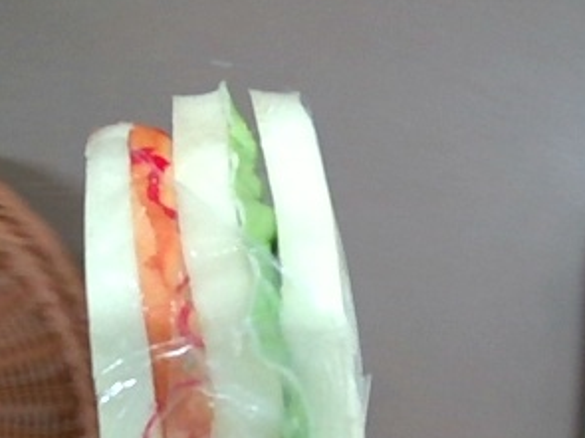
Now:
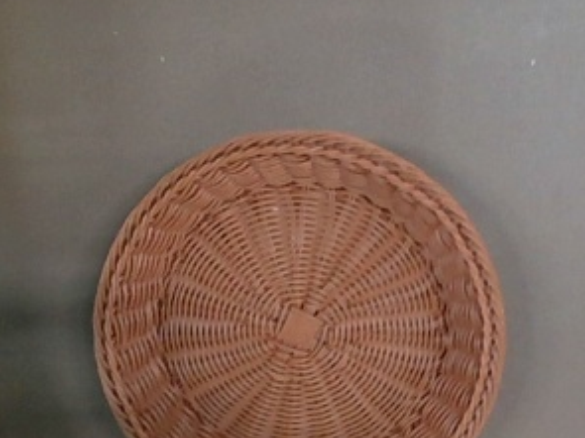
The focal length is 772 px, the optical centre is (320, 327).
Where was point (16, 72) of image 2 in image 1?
out of view
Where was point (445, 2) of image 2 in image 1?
out of view
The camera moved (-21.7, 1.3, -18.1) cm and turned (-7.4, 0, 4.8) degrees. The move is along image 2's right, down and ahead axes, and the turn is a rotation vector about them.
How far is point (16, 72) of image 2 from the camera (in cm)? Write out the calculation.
Match in image 1: out of view, so can't triangulate
Estimated depth ≈ 56.7 cm
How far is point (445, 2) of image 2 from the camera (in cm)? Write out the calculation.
Match in image 1: out of view, so can't triangulate
Estimated depth ≈ 54.1 cm
